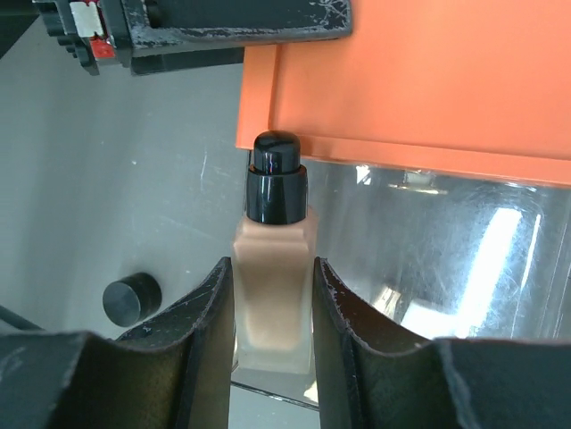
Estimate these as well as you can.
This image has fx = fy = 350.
Can you tell how far point column 243, row 361 is from the camera? (in inches)
6.0

Tell me if point column 352, row 148 is nearer to the camera than 10 inches. (Y/N)
Y

Verify: point column 20, row 281 has smaller depth from the camera than point column 531, row 227. (Y/N)
N

